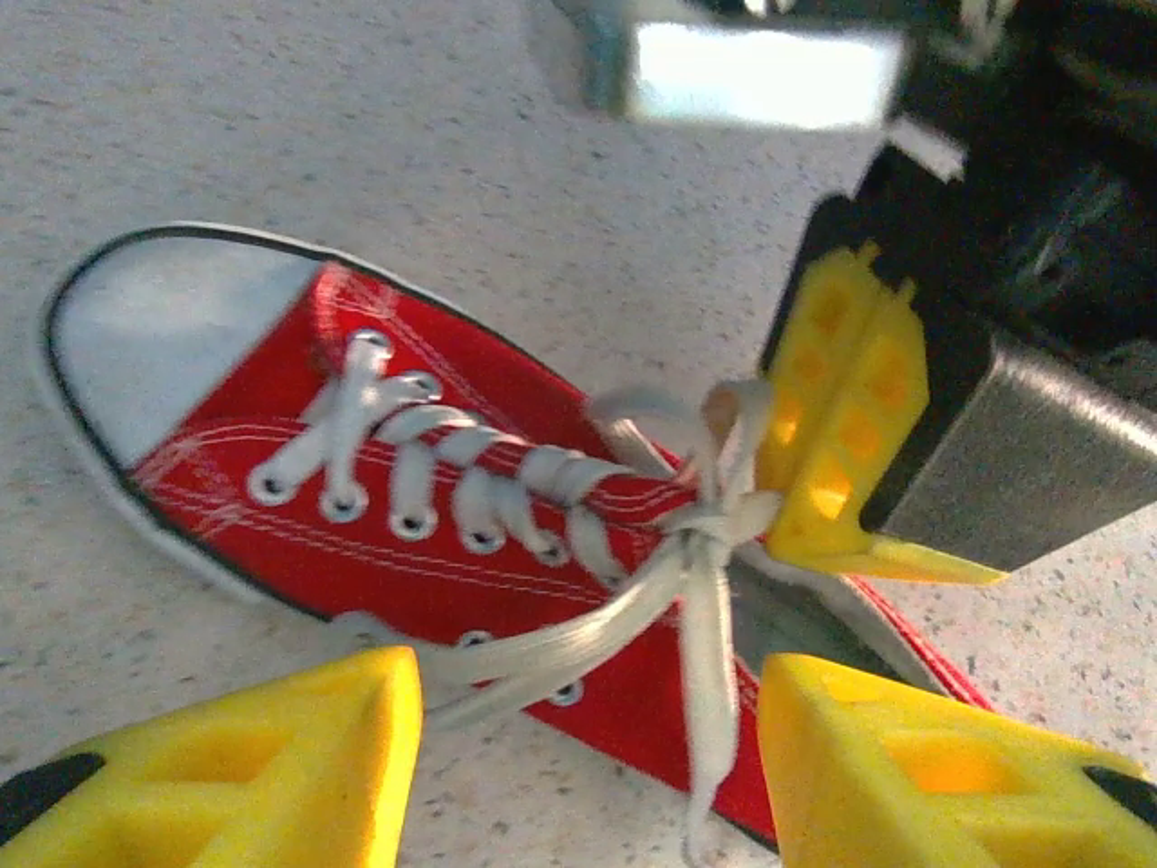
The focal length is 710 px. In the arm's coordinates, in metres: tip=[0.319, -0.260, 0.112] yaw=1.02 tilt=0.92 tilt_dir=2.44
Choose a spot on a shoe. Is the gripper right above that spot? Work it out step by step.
Shoe: at (302, 424)
Spot straight below the gripper: (548, 708)
Offset right in the picture: about -0.054 m
Offset up in the picture: about 0.058 m
Picture right, in the arm's axes = (cos(yaw), sin(yaw)) = (cos(1.02), sin(1.02)) = (0.523, 0.852)
Picture up, in the arm's axes = (-sin(yaw), cos(yaw)) = (-0.852, 0.523)
Move = offset right * picture right + offset up * picture up = -0.054 * (0.523, 0.852) + 0.058 * (-0.852, 0.523) = (-0.078, -0.016) m
Goal = tip + move = (0.319, -0.260) + (-0.078, -0.016) = (0.241, -0.276) m
Length of the move = sqrt((-0.078)^2 + (-0.016)^2) = 0.080 m
Lined up (within 0.02 m)? 0.080 >= 0.02, so no
